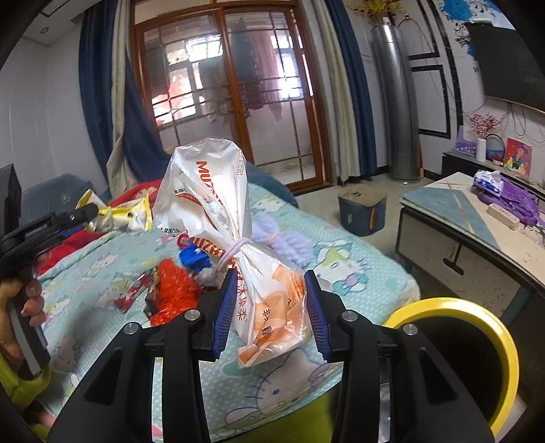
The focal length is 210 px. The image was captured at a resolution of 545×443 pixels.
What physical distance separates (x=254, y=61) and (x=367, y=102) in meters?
1.19

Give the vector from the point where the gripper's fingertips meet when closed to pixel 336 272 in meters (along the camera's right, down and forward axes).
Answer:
(0.083, 0.025, 0.125)

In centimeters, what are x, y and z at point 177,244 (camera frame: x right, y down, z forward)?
(-18.1, 3.9, 37.8)

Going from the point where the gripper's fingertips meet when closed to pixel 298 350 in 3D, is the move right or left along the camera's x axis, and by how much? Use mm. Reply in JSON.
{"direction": "right", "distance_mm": 25}

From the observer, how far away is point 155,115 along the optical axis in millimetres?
1483

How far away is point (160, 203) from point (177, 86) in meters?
1.95

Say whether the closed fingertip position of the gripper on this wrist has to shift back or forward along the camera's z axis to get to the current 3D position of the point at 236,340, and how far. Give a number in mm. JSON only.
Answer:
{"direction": "forward", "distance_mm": 59}

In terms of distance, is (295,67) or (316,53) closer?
(316,53)

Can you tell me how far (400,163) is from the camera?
74.28 inches

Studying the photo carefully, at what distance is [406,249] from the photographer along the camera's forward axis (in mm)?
764

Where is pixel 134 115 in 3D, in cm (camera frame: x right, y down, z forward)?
(-105.7, -84.2, 120.7)

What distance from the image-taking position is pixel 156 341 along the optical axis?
0.197 feet

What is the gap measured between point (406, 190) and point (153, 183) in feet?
6.84

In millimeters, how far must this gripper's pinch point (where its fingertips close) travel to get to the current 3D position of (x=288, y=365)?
103

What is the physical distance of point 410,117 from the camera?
158.6 centimetres

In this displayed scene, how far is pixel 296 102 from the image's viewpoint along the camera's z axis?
186.6 cm

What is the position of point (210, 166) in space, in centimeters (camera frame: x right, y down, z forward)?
(-4.4, -4.2, 14.4)

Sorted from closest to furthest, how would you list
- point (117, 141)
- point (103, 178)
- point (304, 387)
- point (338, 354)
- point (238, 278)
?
point (338, 354) → point (238, 278) → point (304, 387) → point (117, 141) → point (103, 178)

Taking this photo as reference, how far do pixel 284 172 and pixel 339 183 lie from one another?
605 millimetres

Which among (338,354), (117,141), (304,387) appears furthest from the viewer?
(117,141)

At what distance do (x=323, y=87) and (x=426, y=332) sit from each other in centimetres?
213.2

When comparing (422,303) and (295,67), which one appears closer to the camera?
(422,303)

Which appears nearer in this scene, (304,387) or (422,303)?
(304,387)

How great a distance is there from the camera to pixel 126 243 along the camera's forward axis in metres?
0.47

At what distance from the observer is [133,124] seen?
1.20 m

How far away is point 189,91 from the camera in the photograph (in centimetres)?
151.0

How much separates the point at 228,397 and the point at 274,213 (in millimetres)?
367
